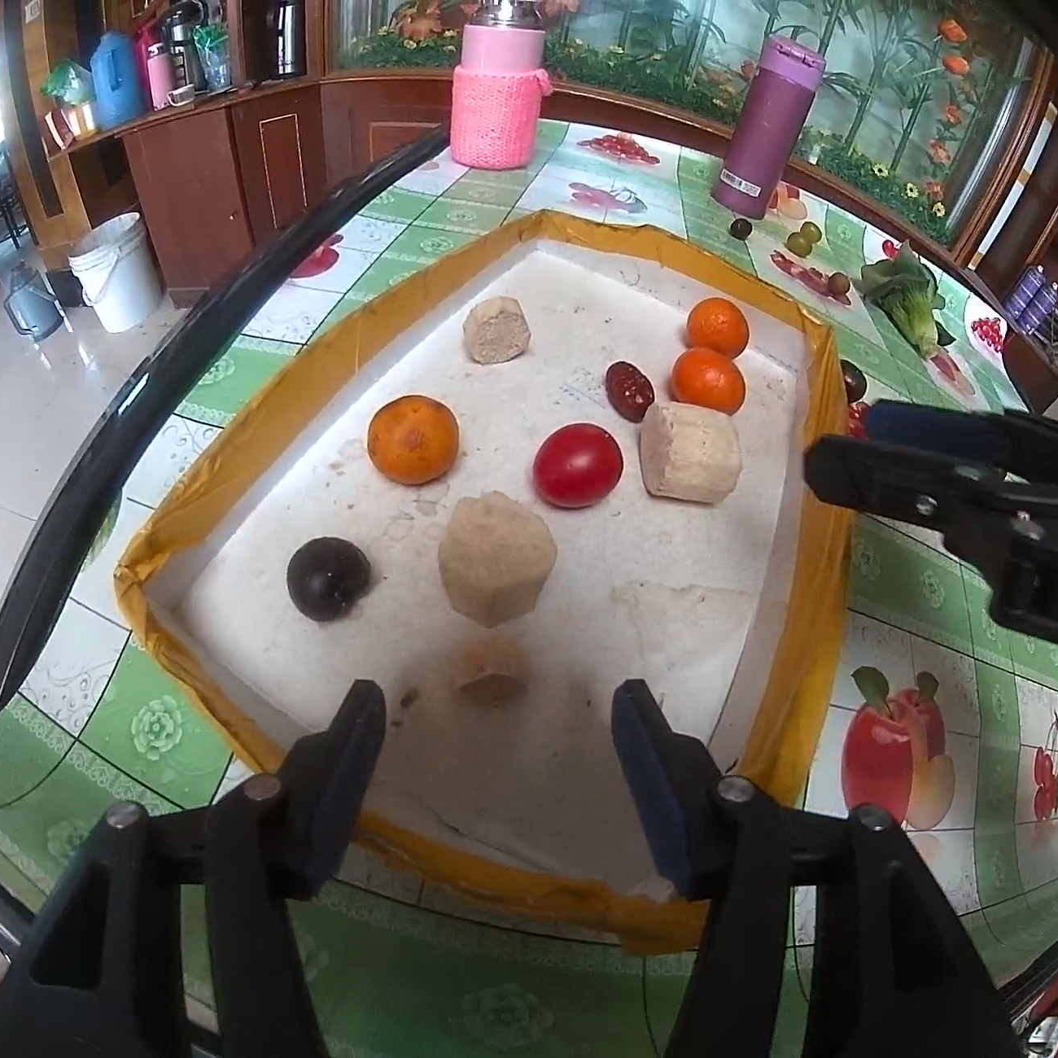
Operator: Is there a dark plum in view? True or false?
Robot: true
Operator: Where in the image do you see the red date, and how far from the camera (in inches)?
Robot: (628, 391), 7.8 inches
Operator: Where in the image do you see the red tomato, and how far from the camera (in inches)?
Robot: (578, 466), 6.5 inches
